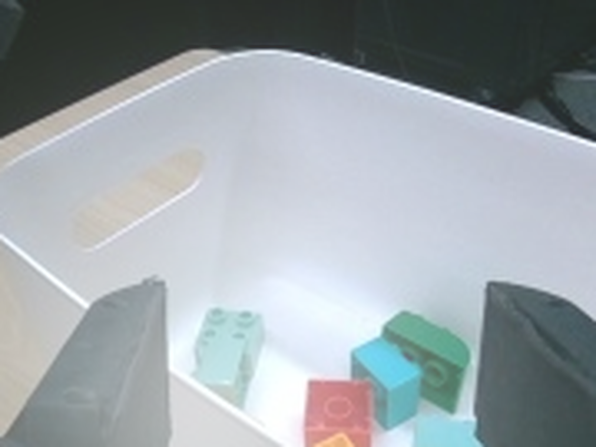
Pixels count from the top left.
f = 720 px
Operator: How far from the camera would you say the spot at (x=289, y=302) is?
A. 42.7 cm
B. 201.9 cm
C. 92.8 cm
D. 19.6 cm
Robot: A.
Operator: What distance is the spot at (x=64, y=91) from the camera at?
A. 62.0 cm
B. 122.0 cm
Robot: B.
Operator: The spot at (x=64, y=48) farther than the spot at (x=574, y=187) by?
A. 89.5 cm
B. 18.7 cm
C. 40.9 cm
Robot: A.
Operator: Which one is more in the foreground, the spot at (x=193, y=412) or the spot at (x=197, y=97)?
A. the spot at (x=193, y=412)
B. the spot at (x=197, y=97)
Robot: A.
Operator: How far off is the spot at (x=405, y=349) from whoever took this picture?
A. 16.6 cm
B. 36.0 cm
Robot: B.
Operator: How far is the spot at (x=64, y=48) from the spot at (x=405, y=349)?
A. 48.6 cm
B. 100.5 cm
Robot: B.
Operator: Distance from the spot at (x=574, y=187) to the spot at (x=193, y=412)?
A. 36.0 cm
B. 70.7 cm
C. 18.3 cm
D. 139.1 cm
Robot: C.
